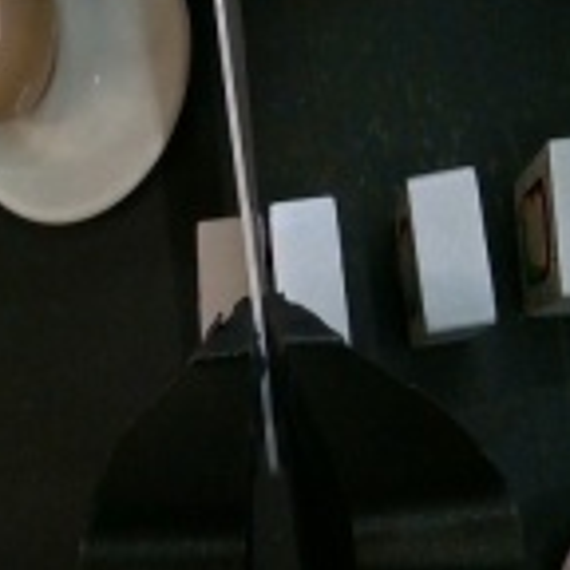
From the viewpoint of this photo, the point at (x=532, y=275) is 0.226 meters away.
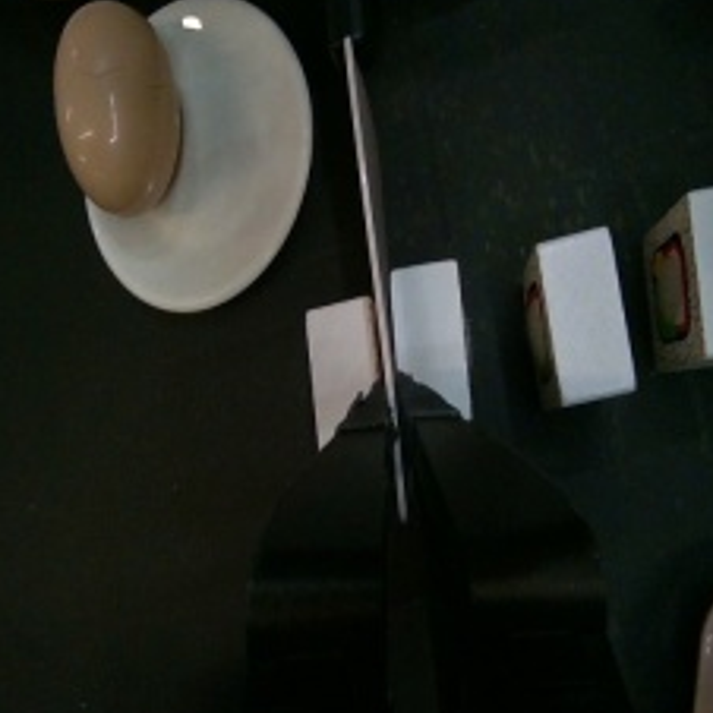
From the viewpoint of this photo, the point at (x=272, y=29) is 0.217 meters away.
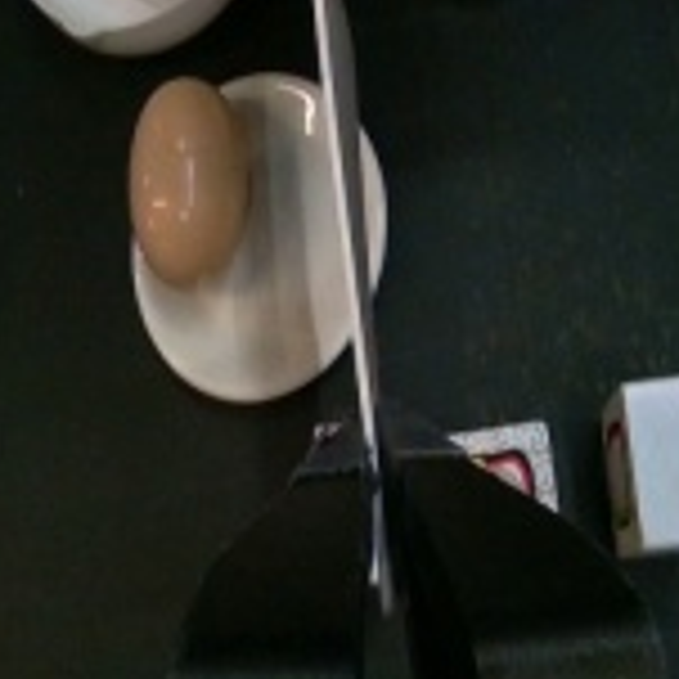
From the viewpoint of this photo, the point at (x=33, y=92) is 0.347 meters away.
